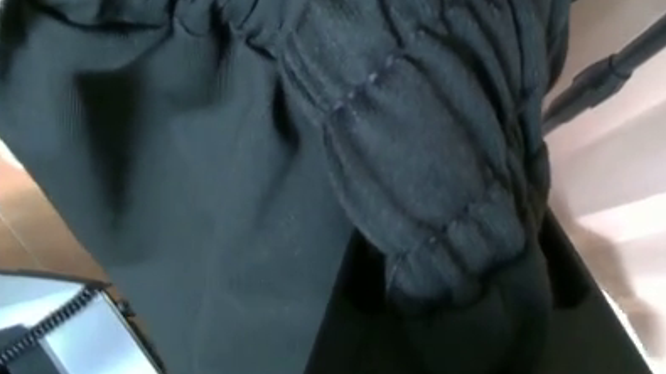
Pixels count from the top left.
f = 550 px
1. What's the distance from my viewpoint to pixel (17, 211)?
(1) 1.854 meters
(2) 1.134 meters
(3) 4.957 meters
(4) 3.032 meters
2
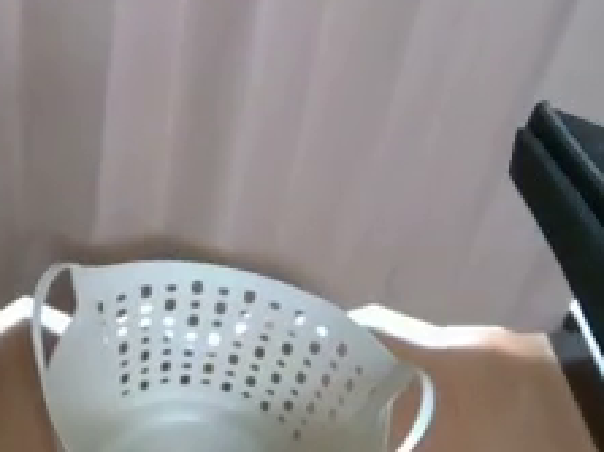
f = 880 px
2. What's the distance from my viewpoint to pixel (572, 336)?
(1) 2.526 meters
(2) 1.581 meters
2
